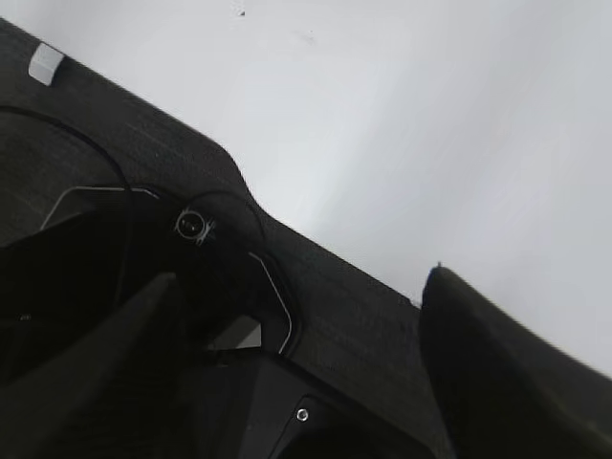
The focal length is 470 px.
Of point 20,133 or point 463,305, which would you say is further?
point 20,133

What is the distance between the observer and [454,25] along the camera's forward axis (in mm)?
308

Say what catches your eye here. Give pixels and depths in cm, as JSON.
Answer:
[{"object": "white tag", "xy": [43, 62], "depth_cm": 105.6}]

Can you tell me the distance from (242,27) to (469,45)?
0.487 feet

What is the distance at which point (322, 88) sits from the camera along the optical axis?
307 millimetres

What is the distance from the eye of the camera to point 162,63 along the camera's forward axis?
31.0 centimetres

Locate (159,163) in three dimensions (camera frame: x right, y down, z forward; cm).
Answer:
(-34.0, -10.9, 107.4)

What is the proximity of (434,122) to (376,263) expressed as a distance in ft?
0.32

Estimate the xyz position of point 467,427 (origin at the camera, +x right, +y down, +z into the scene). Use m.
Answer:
(0.032, 0.043, 0.095)

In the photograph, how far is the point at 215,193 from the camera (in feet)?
3.46

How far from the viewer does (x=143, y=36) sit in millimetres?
311

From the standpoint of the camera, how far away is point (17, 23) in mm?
315

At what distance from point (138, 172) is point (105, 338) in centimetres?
105.7

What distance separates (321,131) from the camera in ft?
1.00

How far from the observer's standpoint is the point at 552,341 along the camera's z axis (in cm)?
29.5

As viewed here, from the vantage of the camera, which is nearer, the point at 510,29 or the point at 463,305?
the point at 463,305

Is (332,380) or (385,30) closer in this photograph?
(385,30)
